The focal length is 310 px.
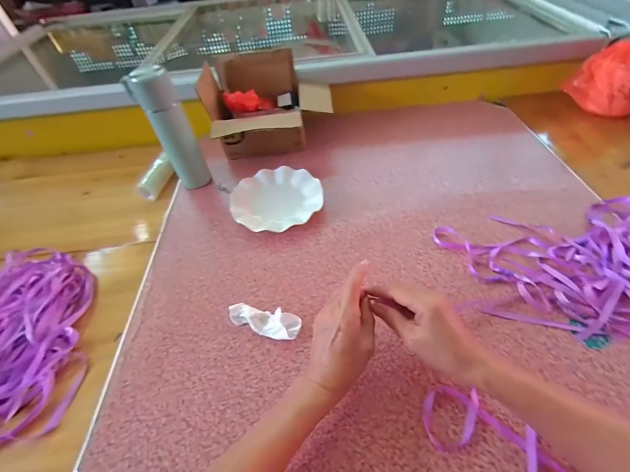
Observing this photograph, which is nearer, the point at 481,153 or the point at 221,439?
the point at 221,439

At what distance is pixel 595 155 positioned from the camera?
65.4 cm

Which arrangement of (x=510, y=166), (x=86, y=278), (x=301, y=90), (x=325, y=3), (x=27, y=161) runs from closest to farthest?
1. (x=86, y=278)
2. (x=510, y=166)
3. (x=301, y=90)
4. (x=27, y=161)
5. (x=325, y=3)

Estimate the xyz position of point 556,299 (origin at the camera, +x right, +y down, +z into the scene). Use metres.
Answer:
(0.346, 0.091, 0.438)

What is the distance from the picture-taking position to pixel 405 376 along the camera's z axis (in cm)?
39.9

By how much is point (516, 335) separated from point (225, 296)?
0.432 meters

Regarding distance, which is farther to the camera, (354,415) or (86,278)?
(86,278)

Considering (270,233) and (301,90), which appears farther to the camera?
(301,90)

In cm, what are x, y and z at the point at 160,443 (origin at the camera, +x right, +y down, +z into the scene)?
(-18.8, 25.3, 37.2)

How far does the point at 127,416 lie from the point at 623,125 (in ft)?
3.517

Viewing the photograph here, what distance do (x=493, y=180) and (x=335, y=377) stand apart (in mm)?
525

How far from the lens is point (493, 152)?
0.686 meters

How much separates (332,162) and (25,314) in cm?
62.3

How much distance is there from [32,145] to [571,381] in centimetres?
126.4

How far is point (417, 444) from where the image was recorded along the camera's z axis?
0.349 meters

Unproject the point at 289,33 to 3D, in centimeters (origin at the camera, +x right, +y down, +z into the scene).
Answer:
(-15.6, -124.0, 187.3)

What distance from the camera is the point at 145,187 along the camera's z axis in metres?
0.674

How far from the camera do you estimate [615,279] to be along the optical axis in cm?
44.0

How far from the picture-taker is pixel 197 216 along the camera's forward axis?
0.622m

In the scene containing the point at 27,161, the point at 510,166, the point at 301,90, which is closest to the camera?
the point at 510,166

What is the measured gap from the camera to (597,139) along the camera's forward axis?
67.2cm

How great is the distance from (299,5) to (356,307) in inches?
76.64

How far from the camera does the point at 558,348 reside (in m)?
0.404
